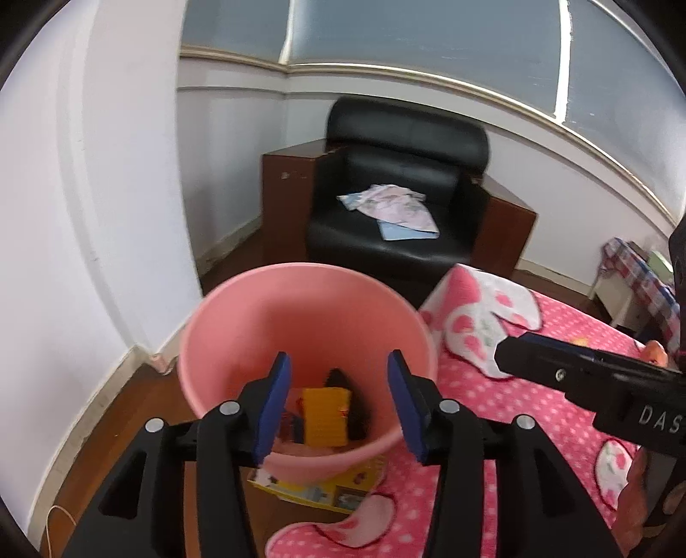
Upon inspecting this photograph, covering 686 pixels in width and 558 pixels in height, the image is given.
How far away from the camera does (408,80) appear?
1007 mm

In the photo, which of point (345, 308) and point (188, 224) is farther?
point (188, 224)

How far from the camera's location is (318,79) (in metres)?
1.107

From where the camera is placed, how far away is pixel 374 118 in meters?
1.049

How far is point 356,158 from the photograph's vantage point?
1.103m

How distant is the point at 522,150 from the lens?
106.0 centimetres

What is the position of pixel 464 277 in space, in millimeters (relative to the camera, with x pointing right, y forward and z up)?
(182, 367, 21)

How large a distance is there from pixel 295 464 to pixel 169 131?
73.8 cm

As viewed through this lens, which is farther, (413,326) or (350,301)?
(350,301)

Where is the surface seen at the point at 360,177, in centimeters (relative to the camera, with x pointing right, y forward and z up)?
(8.4, 112.5, 51.6)

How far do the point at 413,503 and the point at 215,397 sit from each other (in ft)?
0.653

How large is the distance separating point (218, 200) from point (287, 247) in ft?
1.605

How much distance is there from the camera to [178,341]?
732 mm

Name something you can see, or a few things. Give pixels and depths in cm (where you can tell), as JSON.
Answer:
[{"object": "pink bin", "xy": [275, 326], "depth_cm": 32.0}, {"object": "yellow foam net", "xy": [325, 415]}, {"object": "counter", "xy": [506, 412], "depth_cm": 20.2}, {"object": "yellow printed sheet", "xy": [319, 488], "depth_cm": 29.6}, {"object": "wood floor", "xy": [107, 434]}]

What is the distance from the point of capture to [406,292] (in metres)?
0.857

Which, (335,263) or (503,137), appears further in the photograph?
(503,137)

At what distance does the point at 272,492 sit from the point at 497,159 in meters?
1.646

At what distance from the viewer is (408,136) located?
105.3 centimetres
